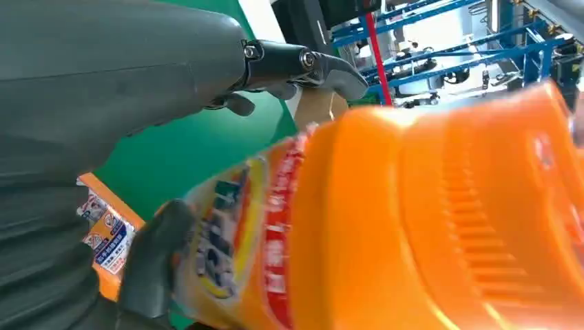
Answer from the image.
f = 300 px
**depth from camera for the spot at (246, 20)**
0.654 metres

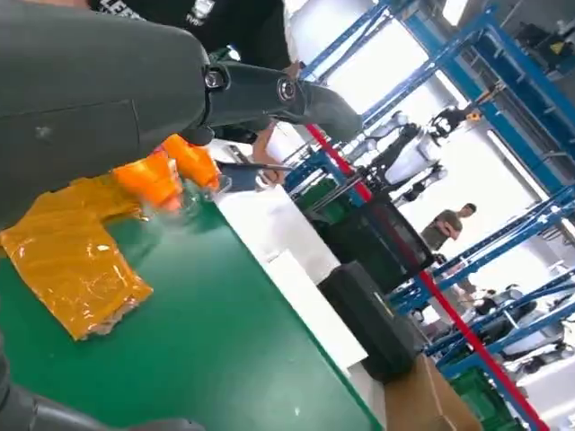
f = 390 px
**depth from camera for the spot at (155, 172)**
0.513 metres

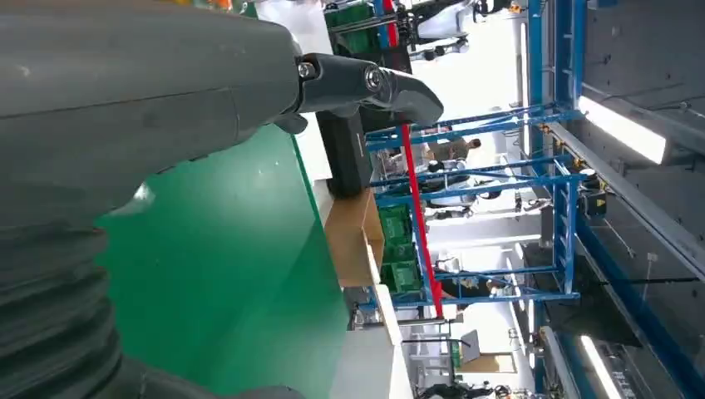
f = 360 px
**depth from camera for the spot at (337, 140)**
0.962 metres

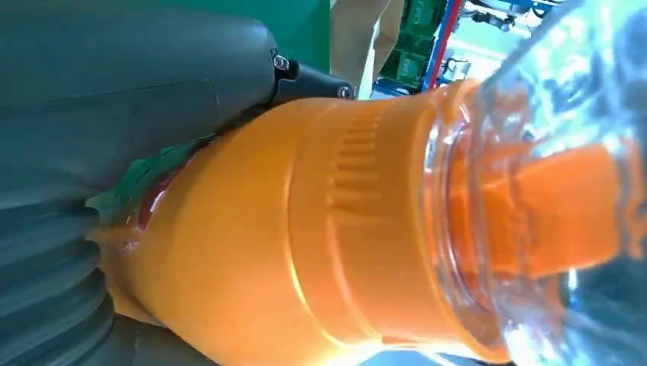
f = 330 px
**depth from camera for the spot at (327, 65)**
0.802 metres

